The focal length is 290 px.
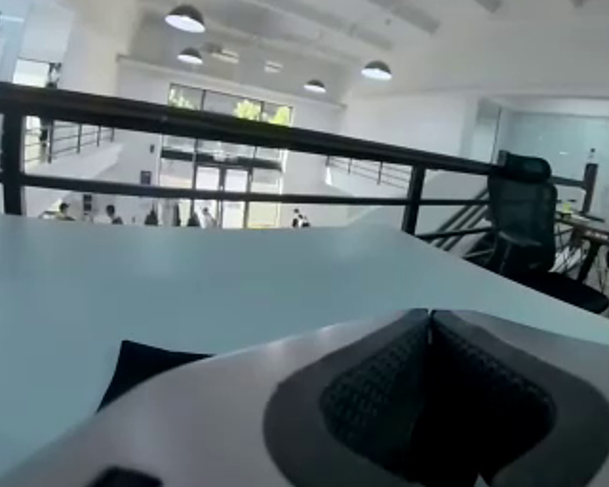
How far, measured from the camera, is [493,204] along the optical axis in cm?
133.7

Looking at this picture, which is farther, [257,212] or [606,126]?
[257,212]

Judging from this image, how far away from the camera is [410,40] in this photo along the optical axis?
5.007m

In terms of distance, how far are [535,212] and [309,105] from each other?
7.068 meters

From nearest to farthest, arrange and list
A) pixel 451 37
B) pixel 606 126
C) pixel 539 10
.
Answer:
pixel 539 10
pixel 606 126
pixel 451 37

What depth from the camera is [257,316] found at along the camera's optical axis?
18.32 inches

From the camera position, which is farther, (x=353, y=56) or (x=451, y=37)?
(x=353, y=56)

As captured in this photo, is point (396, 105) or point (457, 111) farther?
point (396, 105)

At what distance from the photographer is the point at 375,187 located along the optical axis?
6544 mm

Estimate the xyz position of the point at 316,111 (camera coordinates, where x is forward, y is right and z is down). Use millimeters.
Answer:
(7394, 161, -3498)

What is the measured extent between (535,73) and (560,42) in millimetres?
619

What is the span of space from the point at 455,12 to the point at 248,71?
497.2cm

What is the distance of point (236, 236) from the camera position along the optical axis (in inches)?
29.86

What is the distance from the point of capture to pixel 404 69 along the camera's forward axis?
5.295 m

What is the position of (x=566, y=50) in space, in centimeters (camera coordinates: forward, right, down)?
(221.0, 344.6, -262.2)

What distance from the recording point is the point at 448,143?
178.24 inches

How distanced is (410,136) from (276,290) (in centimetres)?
576.1

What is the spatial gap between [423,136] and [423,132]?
80 mm

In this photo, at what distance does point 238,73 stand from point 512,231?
707.2 centimetres

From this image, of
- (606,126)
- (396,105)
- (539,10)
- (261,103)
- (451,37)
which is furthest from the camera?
(261,103)

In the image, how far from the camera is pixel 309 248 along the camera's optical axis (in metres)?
0.734

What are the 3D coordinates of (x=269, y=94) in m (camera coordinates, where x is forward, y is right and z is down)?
(6.798, -1.068, -3.565)

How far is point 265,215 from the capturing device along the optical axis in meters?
8.447
